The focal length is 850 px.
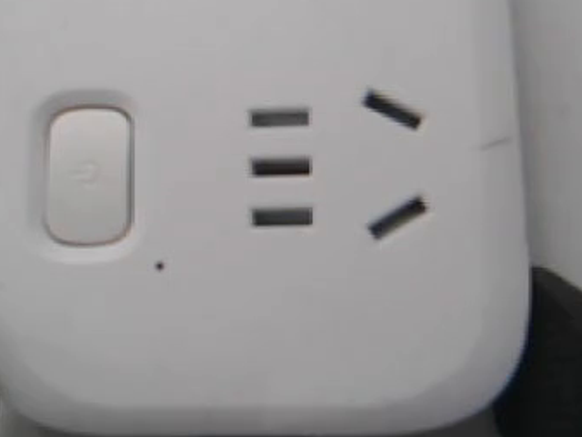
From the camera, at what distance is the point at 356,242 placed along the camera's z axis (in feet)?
0.310

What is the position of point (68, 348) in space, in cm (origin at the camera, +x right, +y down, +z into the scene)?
(-2.5, 1.4, 9.6)

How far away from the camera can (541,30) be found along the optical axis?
0.136 m

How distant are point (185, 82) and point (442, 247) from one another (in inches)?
1.36

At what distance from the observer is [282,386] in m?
0.093

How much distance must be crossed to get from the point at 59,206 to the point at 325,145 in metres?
0.031

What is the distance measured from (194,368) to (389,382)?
0.021 meters

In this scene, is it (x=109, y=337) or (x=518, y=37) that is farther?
(x=518, y=37)

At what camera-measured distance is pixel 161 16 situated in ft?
0.323

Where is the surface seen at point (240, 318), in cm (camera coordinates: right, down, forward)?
(-0.5, 1.1, 9.4)

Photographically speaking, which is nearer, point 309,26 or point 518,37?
point 309,26

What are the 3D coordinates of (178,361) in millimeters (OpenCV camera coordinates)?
(-12, 15, 93)

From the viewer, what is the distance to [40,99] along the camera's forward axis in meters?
0.098

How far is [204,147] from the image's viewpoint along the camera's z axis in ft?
0.315

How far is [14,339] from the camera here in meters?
0.094

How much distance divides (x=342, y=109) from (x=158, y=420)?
4.0cm

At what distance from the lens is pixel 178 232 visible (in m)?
0.095

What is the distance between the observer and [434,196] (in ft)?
0.313

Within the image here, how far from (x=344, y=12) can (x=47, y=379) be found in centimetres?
5.3
